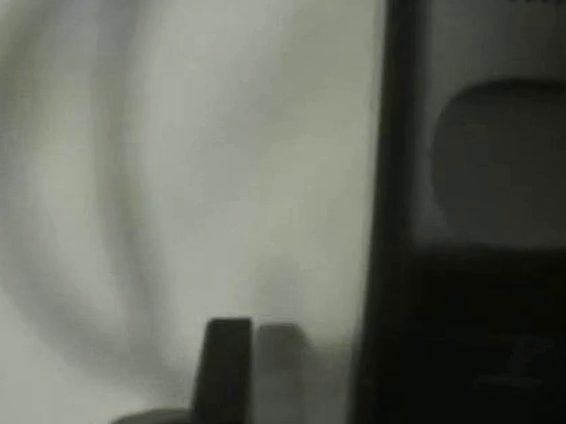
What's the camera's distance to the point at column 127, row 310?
18.3 cm

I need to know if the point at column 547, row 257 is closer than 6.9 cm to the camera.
No

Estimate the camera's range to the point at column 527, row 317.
16.3 cm

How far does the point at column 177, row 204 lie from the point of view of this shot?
18.5 cm

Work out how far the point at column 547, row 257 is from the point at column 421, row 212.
2.2 cm

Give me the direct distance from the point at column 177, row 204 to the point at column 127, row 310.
2.2 cm

